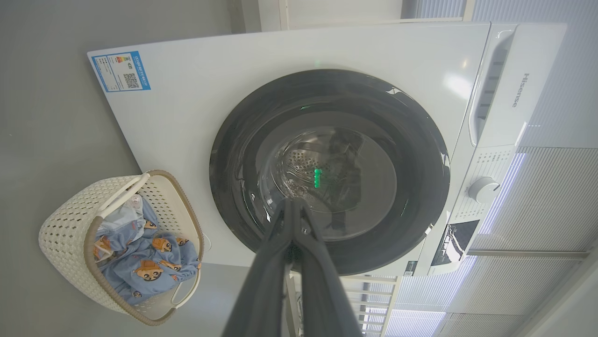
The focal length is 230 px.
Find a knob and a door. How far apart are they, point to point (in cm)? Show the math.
Knob: pixel (484, 189), depth ≈ 42.6 cm
Door: pixel (233, 154), depth ≈ 44.4 cm
Offset in the image plane ≈ 47.8 cm
Depth offset = 44.4 − 42.6 = 1.8 cm
Straight-line distance = √(offset in the image plane² + depth offset²) = √(47.8² + 1.8²) = 47.8 cm
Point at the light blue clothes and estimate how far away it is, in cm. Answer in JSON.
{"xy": [150, 262], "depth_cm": 45.3}
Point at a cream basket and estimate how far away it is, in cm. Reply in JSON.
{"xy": [66, 230], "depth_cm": 32.8}
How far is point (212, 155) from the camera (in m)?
0.443
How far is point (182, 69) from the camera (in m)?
0.394
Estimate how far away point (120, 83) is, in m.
0.423
